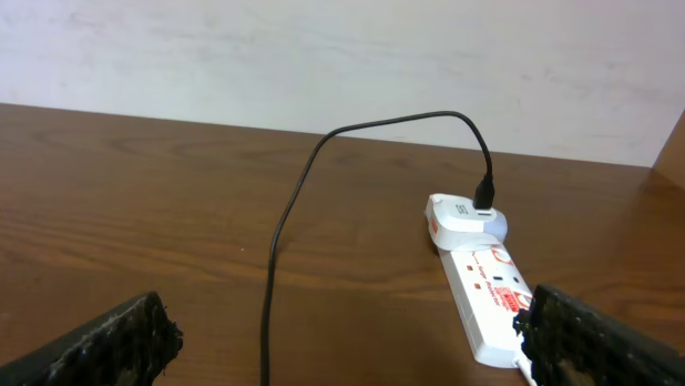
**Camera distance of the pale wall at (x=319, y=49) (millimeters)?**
about 553 millimeters

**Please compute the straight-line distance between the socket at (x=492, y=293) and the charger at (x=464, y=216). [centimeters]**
about 7.2 centimeters

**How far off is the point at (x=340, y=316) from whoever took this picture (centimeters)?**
about 29.9 centimeters

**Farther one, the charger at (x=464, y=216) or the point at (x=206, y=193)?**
the point at (x=206, y=193)

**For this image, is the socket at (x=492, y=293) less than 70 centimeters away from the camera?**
yes

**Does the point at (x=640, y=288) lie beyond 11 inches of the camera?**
yes

